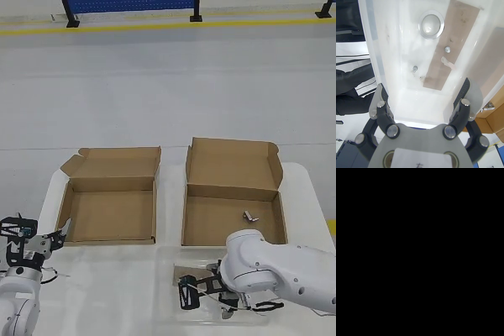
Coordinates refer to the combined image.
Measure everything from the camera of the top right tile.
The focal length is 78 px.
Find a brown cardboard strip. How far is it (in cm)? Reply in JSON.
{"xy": [460, 26], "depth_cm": 15.7}
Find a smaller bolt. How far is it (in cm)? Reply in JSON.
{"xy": [414, 68], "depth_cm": 21.6}
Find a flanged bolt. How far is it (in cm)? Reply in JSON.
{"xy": [447, 49], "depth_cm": 17.8}
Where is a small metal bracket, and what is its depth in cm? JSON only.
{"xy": [488, 105], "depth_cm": 26.6}
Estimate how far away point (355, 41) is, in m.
0.515
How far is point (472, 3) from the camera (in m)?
0.134
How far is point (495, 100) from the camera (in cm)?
27.0
